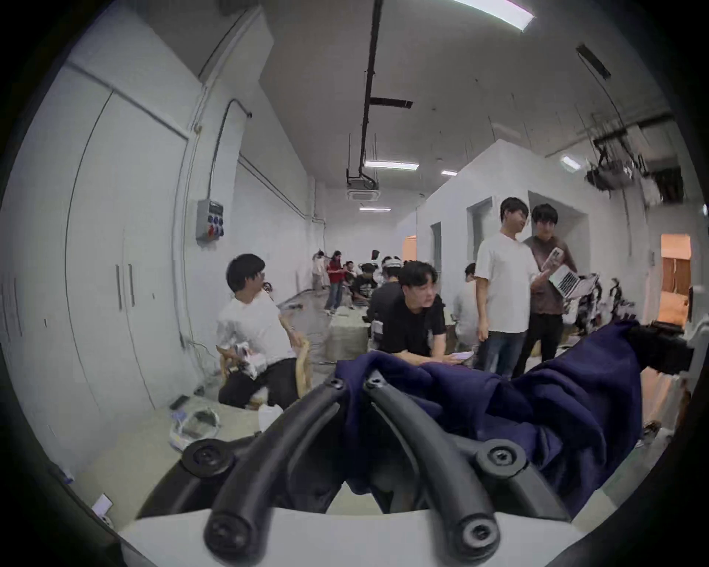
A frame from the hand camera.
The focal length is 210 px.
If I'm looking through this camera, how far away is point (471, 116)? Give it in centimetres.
Roughly 397.3 centimetres.

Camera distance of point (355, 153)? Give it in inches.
It's 263.7 inches away.

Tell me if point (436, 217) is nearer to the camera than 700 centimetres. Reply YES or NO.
YES

